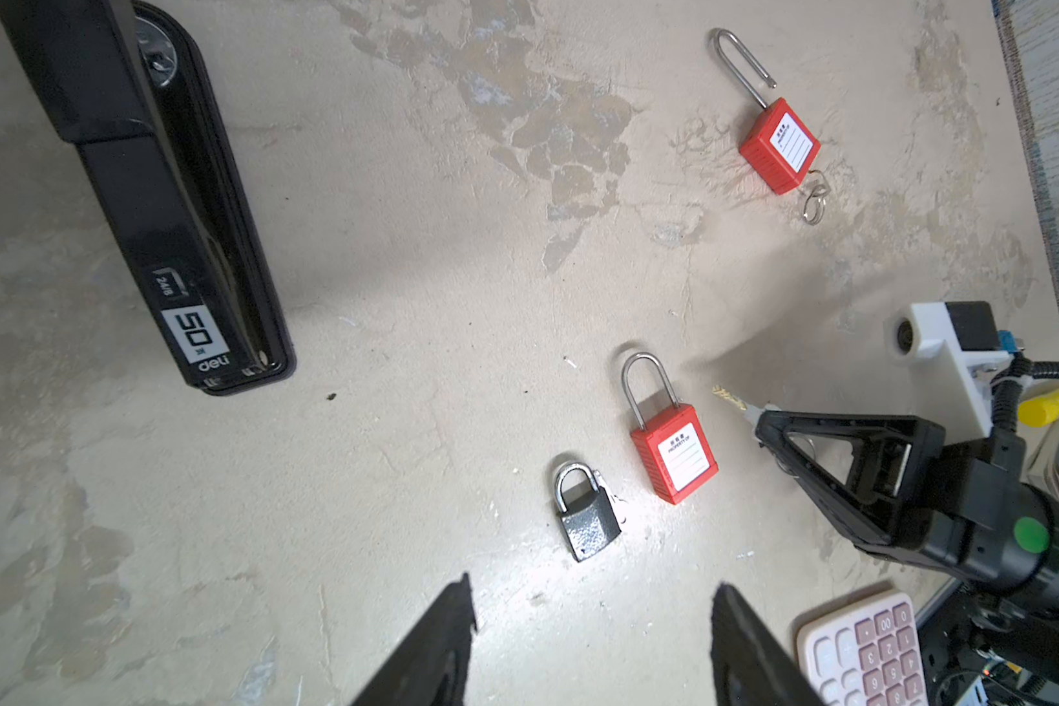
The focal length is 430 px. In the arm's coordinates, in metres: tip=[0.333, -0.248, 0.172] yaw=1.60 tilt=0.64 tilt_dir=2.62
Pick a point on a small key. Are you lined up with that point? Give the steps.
Small key: at (731, 396)
Spot straight below the gripper: (483, 481)
Error right in the picture ≈ 0.164 m
Error up in the picture ≈ 0.043 m
Picture right, in the arm's axes = (cos(yaw), sin(yaw)) = (cos(1.60), sin(1.60)) = (-0.029, 1.000)
Picture up, in the arm's axes = (-sin(yaw), cos(yaw)) = (-1.000, -0.029)
Move = error right · picture right + error up · picture up = 0.164 · (-0.029, 1.000) + 0.043 · (-1.000, -0.029) = (-0.048, 0.163) m
New position = tip + move = (0.333, -0.248) + (-0.048, 0.163) = (0.285, -0.085) m
Length of the move = √((-0.048)² + 0.163²) = 0.170 m
Lined up (within 0.02 m)? 0.170 ≥ 0.02, so no
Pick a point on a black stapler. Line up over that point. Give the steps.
Black stapler: at (179, 256)
Spot straight below the gripper: (483, 481)
Error right in the picture ≈ -0.116 m
Error up in the picture ≈ 0.090 m
Picture right, in the arm's axes = (cos(yaw), sin(yaw)) = (cos(1.60), sin(1.60)) = (-0.029, 1.000)
Picture up, in the arm's axes = (-sin(yaw), cos(yaw)) = (-1.000, -0.029)
Move = error right · picture right + error up · picture up = -0.116 · (-0.029, 1.000) + 0.090 · (-1.000, -0.029) = (-0.087, -0.119) m
New position = tip + move = (0.333, -0.248) + (-0.087, -0.119) = (0.246, -0.367) m
Length of the move = √((-0.087)² + (-0.119)²) = 0.147 m
Already lined up (within 0.02 m)? 0.147 ≥ 0.02, so no
